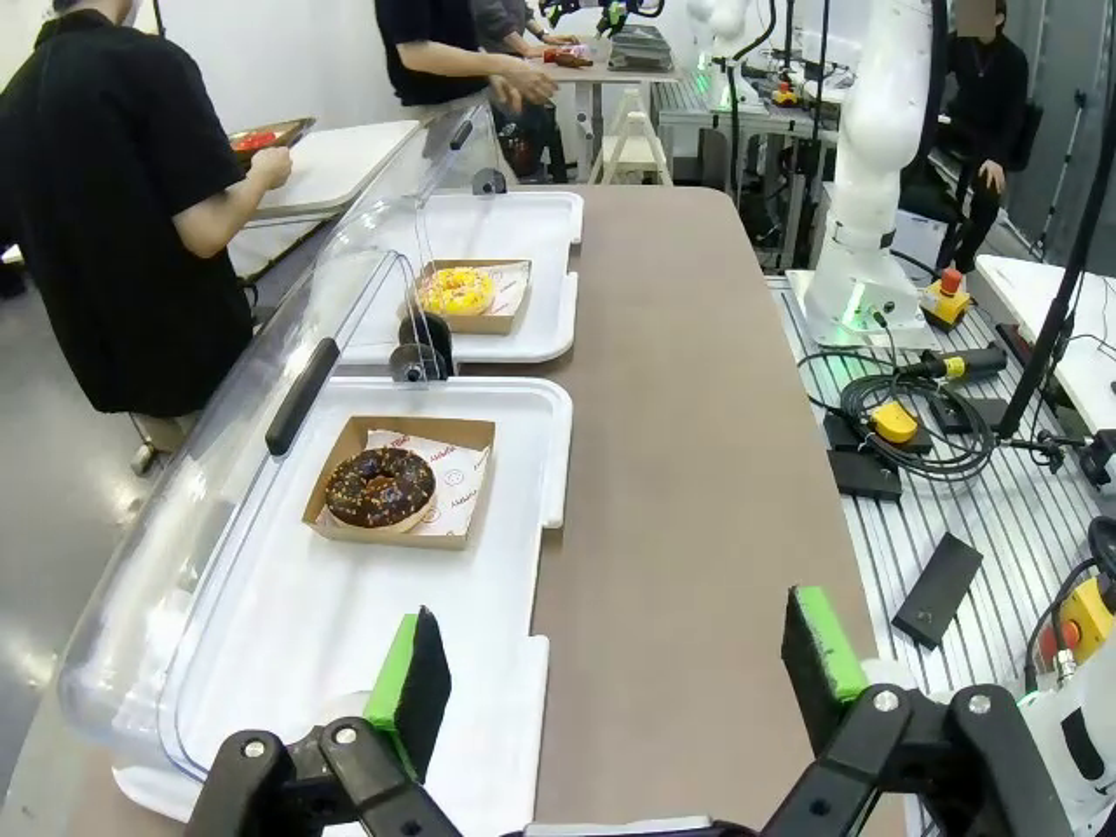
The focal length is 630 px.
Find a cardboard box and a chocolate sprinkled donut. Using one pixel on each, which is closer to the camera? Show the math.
Cardboard box: at (455, 431), depth: about 56.4 cm
Chocolate sprinkled donut: at (381, 489), depth: about 50.3 cm
Compare the depths: 50.3 < 56.4
Answer: chocolate sprinkled donut
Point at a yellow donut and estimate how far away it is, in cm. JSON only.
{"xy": [462, 292], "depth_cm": 73.0}
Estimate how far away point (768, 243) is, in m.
2.535
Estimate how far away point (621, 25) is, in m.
2.282
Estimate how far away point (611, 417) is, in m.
0.610
